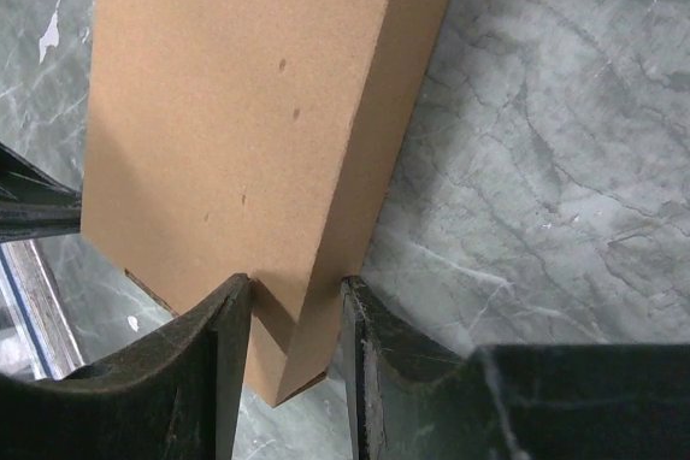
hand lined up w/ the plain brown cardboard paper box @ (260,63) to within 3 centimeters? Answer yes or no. no
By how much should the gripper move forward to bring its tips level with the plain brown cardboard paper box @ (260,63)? Roughly 34 millimeters ahead of the tips.
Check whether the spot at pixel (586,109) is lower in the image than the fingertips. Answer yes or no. No.
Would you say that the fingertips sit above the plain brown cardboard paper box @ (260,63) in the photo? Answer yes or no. No.
